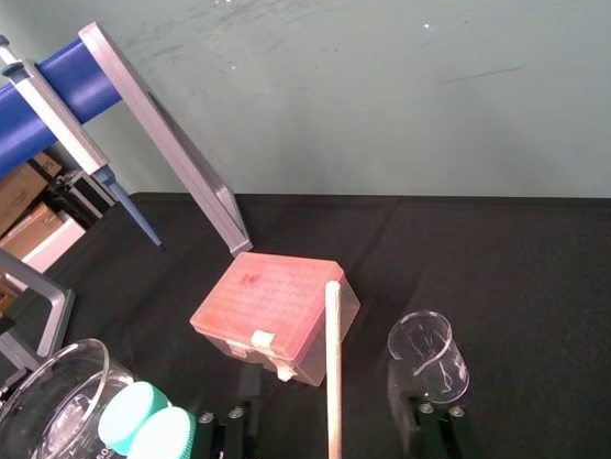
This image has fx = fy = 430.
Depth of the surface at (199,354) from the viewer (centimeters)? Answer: Around 42.1cm
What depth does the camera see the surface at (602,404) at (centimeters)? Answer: Around 23.7cm
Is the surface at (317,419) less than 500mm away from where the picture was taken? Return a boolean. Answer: True
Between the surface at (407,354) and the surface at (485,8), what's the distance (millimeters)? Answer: Around 468mm
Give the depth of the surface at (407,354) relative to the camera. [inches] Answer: Around 10.7in
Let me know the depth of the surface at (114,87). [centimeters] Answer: Around 43.6cm
